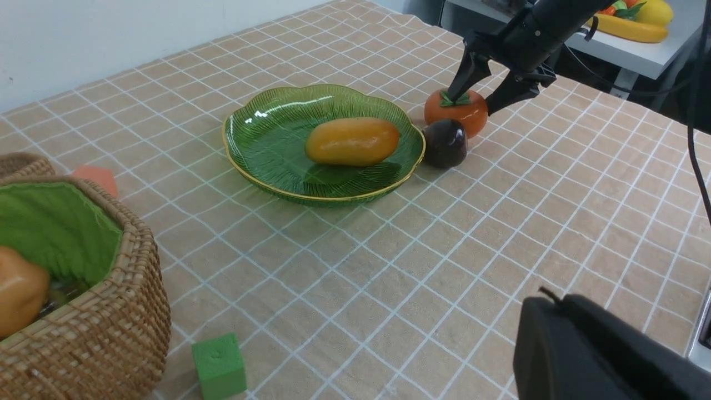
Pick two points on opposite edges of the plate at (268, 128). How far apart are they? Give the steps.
True size ≈ 24.6 cm
Edge pixels: (226, 153), (424, 137)
Size in the image = sqrt((424 - 226)^2 + (153 - 137)^2) = 199 px
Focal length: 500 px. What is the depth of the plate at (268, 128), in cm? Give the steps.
Depth = focal length * true size / size in the image = 500 * 24.6 / 199 = 61.8 cm
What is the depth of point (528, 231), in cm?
60.5
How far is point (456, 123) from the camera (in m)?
0.639
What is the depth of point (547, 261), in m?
0.569
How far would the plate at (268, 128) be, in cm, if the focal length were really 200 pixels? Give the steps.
Depth = focal length * true size / size in the image = 200 * 24.6 / 199 = 24.7 cm
